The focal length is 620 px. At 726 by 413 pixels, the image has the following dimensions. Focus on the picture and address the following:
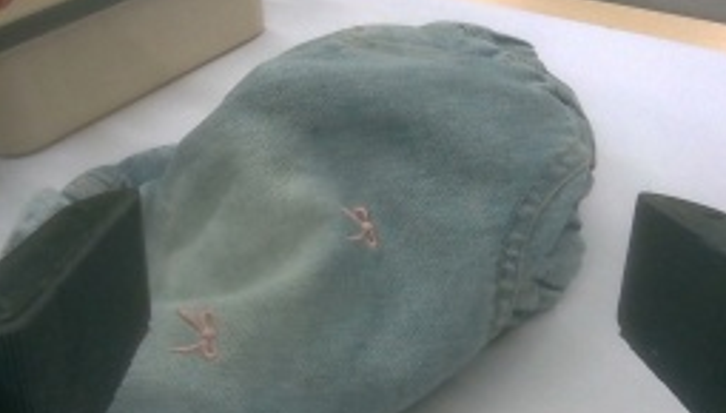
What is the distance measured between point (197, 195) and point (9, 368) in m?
0.17

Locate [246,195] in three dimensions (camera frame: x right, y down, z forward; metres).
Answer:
(-0.041, -0.004, 0.215)

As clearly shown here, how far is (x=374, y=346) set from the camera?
0.653 ft

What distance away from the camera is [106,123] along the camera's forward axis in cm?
41.9

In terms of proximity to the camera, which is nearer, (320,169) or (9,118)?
(320,169)

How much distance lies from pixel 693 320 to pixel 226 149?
169 millimetres

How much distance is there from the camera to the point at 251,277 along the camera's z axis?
0.673 feet

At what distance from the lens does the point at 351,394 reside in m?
0.20

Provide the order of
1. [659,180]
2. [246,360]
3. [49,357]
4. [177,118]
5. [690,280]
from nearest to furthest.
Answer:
1. [49,357]
2. [690,280]
3. [246,360]
4. [659,180]
5. [177,118]

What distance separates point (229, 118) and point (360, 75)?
51 millimetres

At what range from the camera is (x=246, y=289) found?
0.20 m

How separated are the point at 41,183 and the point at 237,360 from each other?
0.25m

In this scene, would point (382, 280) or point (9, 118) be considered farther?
point (9, 118)

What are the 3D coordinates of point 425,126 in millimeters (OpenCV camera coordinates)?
(21, -28, 217)

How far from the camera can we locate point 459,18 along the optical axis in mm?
507

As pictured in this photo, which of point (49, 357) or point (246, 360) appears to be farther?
point (246, 360)

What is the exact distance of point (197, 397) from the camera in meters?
0.20

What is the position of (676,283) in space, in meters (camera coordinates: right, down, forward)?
(0.043, 0.011, 0.089)

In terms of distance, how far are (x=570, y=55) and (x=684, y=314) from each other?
1.272 ft

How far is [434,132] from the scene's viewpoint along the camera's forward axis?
217mm

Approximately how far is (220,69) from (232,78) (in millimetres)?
18

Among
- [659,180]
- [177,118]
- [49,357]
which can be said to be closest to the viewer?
[49,357]

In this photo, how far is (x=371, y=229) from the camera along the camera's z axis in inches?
8.03
